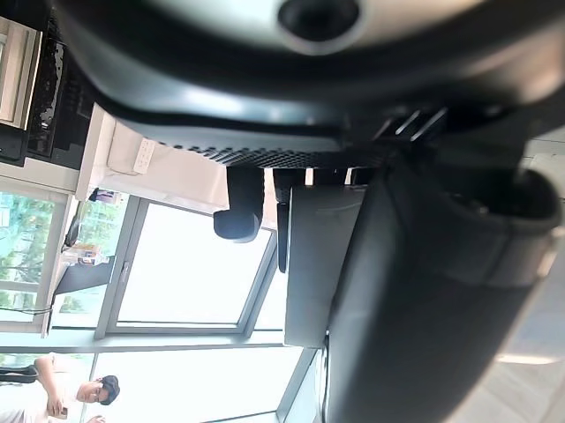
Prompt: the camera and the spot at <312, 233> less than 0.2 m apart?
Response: yes

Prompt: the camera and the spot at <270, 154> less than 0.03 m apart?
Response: no

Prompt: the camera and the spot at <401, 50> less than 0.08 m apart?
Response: yes

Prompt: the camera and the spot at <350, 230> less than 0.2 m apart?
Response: yes

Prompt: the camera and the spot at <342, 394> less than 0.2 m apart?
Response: yes

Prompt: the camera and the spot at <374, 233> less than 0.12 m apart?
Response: yes

